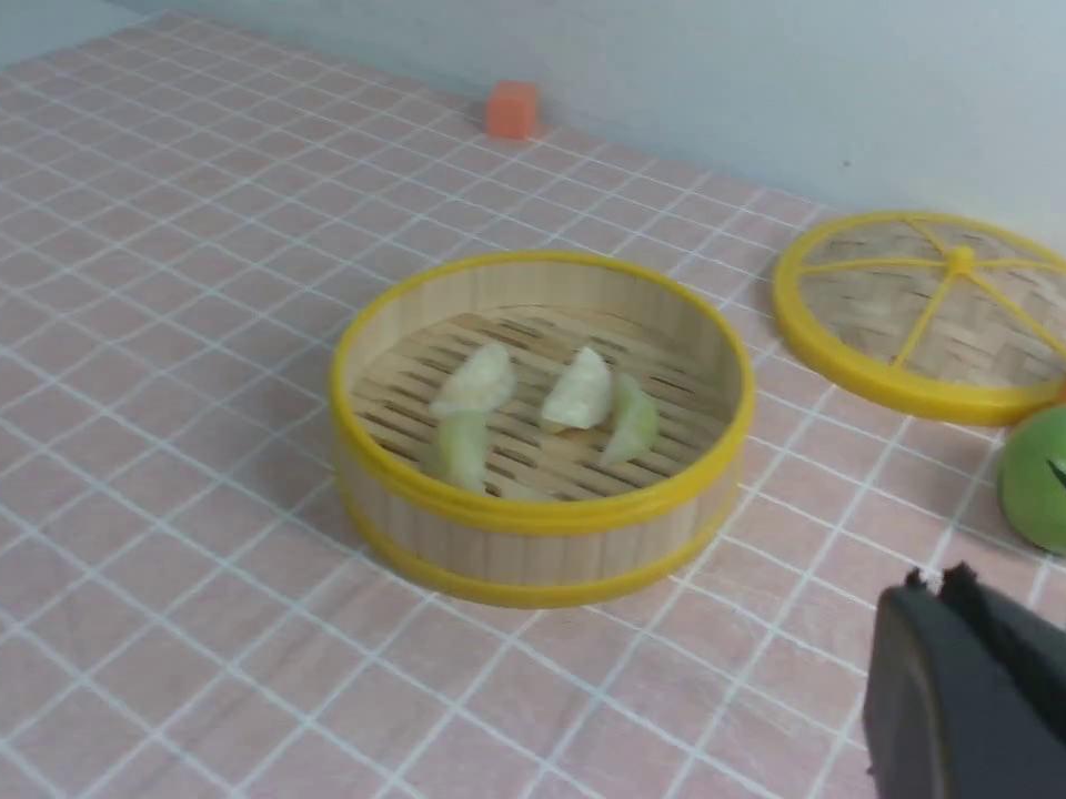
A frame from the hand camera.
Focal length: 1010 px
the dumpling @ 480,386 width, estimated - 0.029 m
the dumpling @ 480,386 depth from viewpoint - 0.524 m
